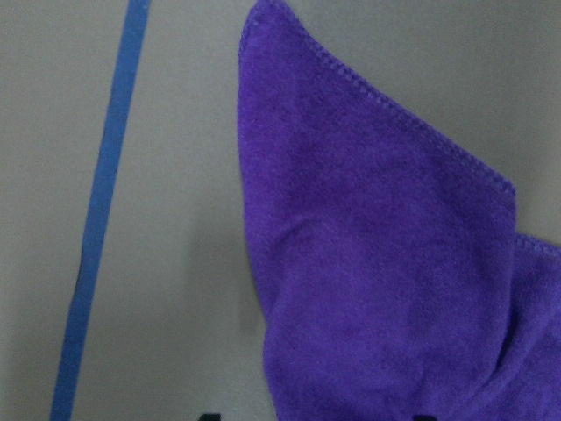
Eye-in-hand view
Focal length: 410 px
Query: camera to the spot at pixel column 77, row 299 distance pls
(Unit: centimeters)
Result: 19
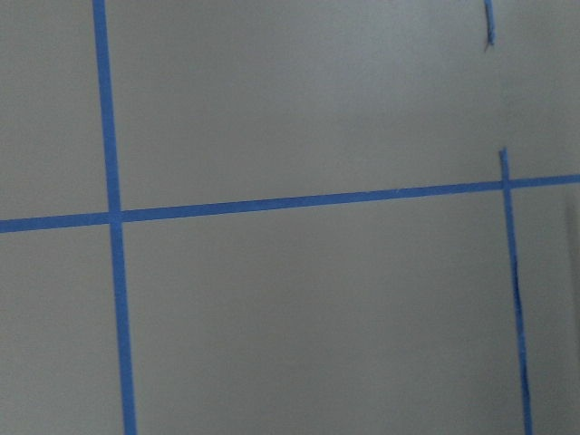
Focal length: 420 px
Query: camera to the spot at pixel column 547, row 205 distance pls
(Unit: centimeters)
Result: 48
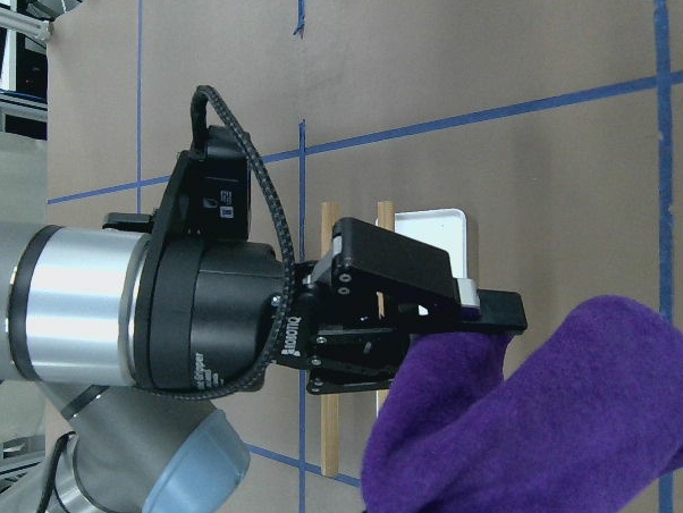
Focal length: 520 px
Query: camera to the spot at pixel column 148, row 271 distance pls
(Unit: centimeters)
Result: 23
